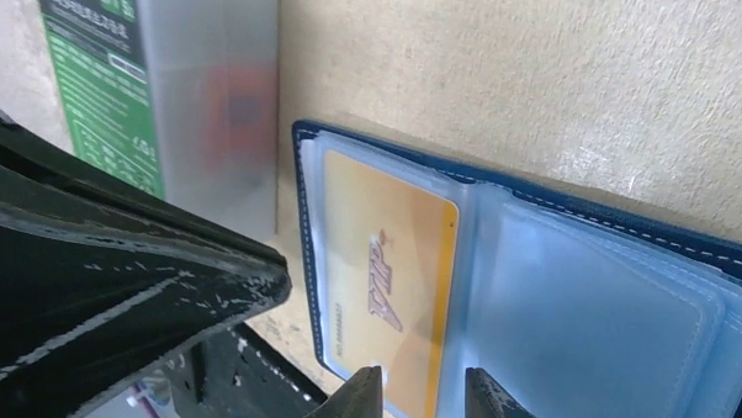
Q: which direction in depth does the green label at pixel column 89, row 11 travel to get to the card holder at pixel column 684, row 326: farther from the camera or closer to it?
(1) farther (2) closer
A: (2)
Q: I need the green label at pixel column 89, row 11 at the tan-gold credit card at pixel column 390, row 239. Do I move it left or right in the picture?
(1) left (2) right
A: (2)
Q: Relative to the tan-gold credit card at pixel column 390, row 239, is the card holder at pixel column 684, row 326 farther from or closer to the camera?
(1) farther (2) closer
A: (2)
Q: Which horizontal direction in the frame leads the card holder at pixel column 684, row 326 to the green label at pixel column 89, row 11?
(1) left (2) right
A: (1)
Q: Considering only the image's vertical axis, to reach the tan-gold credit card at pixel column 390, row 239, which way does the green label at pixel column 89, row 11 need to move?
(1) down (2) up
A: (1)
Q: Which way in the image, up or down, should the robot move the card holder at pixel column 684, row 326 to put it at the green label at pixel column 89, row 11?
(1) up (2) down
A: (1)
